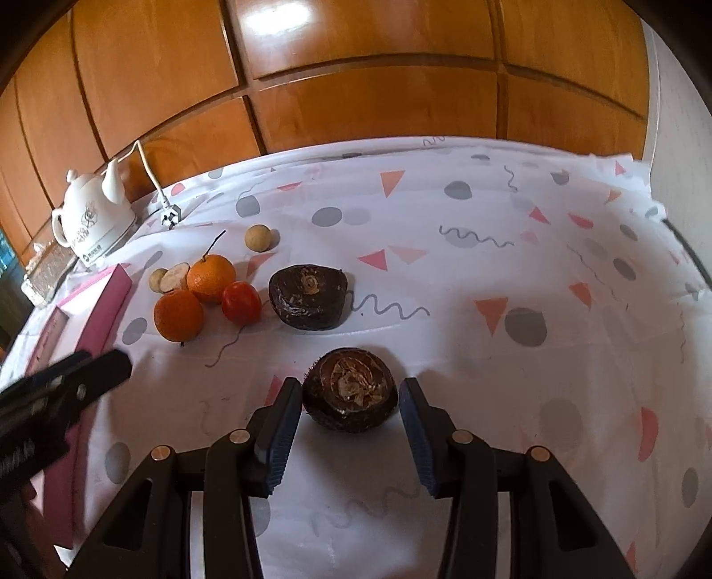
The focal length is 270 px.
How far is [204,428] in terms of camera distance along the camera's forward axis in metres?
0.129

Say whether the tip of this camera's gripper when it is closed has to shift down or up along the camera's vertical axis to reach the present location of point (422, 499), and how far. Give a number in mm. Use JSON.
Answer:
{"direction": "down", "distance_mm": 45}

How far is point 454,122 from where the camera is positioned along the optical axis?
0.320 metres

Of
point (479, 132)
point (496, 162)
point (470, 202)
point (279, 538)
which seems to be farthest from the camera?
point (479, 132)

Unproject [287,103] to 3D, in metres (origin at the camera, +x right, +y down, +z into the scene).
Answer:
(-0.093, -0.312, 0.320)

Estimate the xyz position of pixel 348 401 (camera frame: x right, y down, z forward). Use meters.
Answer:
(0.000, 0.039, 0.114)

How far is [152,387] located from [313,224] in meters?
0.200

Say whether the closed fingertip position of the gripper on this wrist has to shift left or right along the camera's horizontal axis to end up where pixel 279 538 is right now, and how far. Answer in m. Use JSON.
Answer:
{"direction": "left", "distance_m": 0.032}

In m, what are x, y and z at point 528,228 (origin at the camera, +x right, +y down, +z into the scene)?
(0.168, -0.078, 0.209)

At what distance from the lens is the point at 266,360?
15.8cm

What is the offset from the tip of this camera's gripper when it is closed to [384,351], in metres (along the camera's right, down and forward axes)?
(0.018, -0.014, 0.021)

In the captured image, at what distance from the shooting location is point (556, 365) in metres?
0.123

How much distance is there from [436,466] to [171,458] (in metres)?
0.079

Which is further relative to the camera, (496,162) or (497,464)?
(496,162)

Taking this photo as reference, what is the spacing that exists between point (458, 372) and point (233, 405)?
12.5 cm

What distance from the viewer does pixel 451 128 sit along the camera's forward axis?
0.328m

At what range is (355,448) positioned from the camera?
11.7 cm

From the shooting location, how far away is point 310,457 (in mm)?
116

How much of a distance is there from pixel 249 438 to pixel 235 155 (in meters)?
0.462

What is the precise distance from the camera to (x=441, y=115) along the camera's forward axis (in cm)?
31.6

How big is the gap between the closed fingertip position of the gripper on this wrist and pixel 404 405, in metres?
0.030

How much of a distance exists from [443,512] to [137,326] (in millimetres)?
263

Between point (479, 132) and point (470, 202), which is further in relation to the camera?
point (479, 132)

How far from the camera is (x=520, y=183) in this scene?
0.233 m

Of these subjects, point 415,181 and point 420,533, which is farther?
point 415,181

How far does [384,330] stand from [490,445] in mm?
88

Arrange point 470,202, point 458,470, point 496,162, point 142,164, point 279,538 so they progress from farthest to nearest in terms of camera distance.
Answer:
1. point 142,164
2. point 496,162
3. point 470,202
4. point 279,538
5. point 458,470
